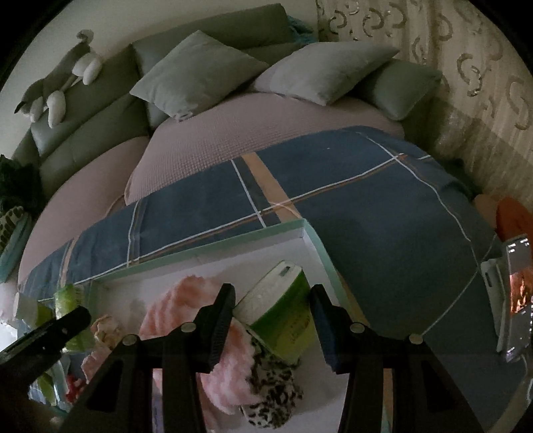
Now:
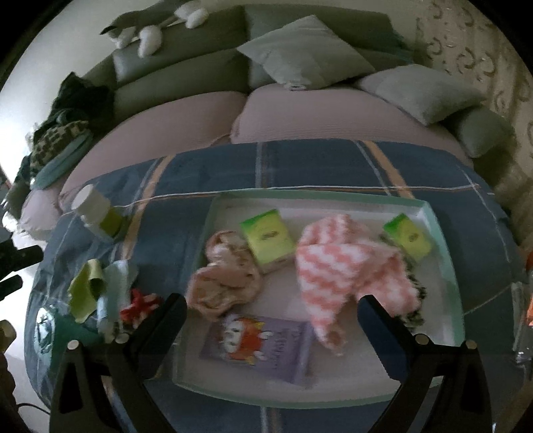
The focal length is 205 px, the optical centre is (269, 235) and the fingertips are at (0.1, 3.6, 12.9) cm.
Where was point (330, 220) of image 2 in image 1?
[166, 294]
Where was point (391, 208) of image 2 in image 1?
[258, 243]
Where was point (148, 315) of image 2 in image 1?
[79, 396]
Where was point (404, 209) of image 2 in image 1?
[276, 239]
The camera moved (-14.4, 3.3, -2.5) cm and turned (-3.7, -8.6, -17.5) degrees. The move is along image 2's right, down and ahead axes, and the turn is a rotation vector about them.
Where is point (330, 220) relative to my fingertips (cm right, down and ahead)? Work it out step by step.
Match in image 1: (166, 294)
Lens distortion: too large to triangulate
Estimated depth ≈ 21.5 cm
Right of the camera ≈ 6.6 cm
Down from the camera ≈ -1.6 cm
Offset = (right, down, depth) - fingertips = (6.6, -1.6, 21.5) - (0.1, 3.6, 12.9) = (6.5, -5.2, 8.6) cm
Between the fingers? no
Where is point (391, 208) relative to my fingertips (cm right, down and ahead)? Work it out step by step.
Match in image 1: (258, 243)
Lens distortion: too large to triangulate
Estimated depth ≈ 23.8 cm
Right of the camera ≈ 16.3 cm
Down from the camera ≈ -3.6 cm
Offset = (right, down, depth) - fingertips = (16.3, -3.6, 23.8) - (0.1, 3.6, 12.9) = (16.2, -7.2, 10.9) cm
Between the fingers? no
